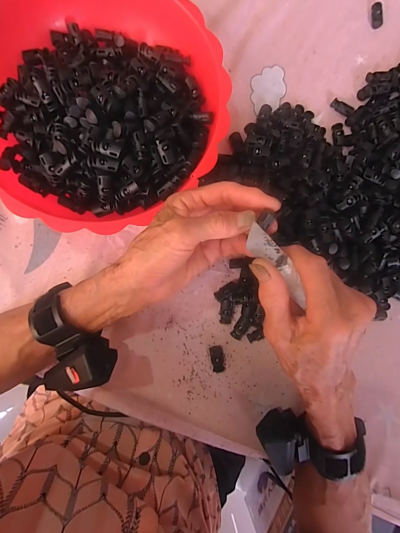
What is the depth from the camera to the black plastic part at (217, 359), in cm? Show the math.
Opposite edges: (215, 345), (219, 373)
True span across the view ≈ 3.2 cm
Span in the image = √((219 - 215)² + (373 - 345)²) = 28 px
Focal length ≈ 280 px
Depth = focal length · true span / span in the image = 280 · 3.2 / 28 = 32.0 cm
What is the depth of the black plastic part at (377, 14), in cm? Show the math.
Opposite edges: (376, 1), (377, 29)
True span across the view ≈ 3.5 cm
Span in the image = √((377 - 376)² + (29 - 1)²) = 28 px
Depth = focal length · true span / span in the image = 280 · 3.5 / 28 = 35.0 cm
